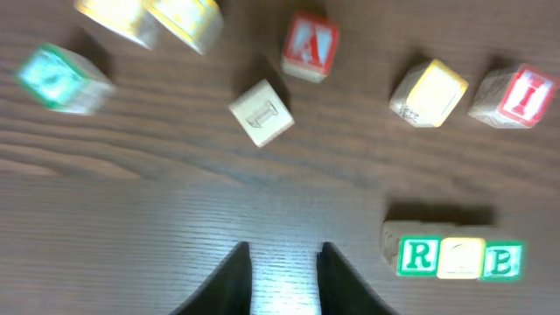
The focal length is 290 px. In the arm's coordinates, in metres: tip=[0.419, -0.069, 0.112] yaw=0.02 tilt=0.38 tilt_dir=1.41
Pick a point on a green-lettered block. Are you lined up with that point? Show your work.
Green-lettered block: pixel (504, 252)
Spot straight below the gripper: (269, 188)
Gap right in the image ≈ 0.166 m
Gap up in the image ≈ -0.040 m
Image right, in the arm's axes = (cos(yaw), sin(yaw)) = (cos(0.02), sin(0.02)) = (1.000, 0.020)
Image up, in the arm's axes = (-sin(yaw), cos(yaw)) = (-0.020, 1.000)
Move = gap right × image right + gap up × image up = 0.166 × (1.000, 0.020) + (-0.040) × (-0.020, 1.000) = (0.167, -0.037) m
Goal = tip + move = (0.419, -0.069) + (0.167, -0.037) = (0.586, -0.106) m
Length of the move = √(0.167² + (-0.037)²) = 0.171 m
Lined up (within 0.02 m)? 0.171 ≥ 0.02, so no
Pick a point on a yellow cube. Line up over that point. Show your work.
Yellow cube: pixel (461, 249)
Spot straight below the gripper: (269, 188)
Gap right in the image ≈ 0.134 m
Gap up in the image ≈ -0.038 m
Image right, in the arm's axes = (cos(yaw), sin(yaw)) = (cos(0.02), sin(0.02)) = (1.000, 0.020)
Image up, in the arm's axes = (-sin(yaw), cos(yaw)) = (-0.020, 1.000)
Move = gap right × image right + gap up × image up = 0.134 × (1.000, 0.020) + (-0.038) × (-0.020, 1.000) = (0.135, -0.035) m
Goal = tip + move = (0.419, -0.069) + (0.135, -0.035) = (0.554, -0.104) m
Length of the move = √(0.135² + (-0.035)²) = 0.139 m
Already lined up (within 0.02 m)? 0.139 ≥ 0.02, so no
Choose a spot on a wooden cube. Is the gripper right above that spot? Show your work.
Wooden cube: pixel (516, 92)
Spot straight below the gripper: (269, 188)
Gap right in the image ≈ 0.163 m
Gap up in the image ≈ 0.071 m
Image right, in the arm's axes = (cos(yaw), sin(yaw)) = (cos(0.02), sin(0.02)) = (1.000, 0.020)
Image up, in the arm's axes = (-sin(yaw), cos(yaw)) = (-0.020, 1.000)
Move = gap right × image right + gap up × image up = 0.163 × (1.000, 0.020) + 0.071 × (-0.020, 1.000) = (0.162, 0.074) m
Goal = tip + move = (0.419, -0.069) + (0.162, 0.074) = (0.581, 0.005) m
Length of the move = √(0.162² + 0.074²) = 0.178 m
Lined up (within 0.02 m)? 0.178 ≥ 0.02, so no
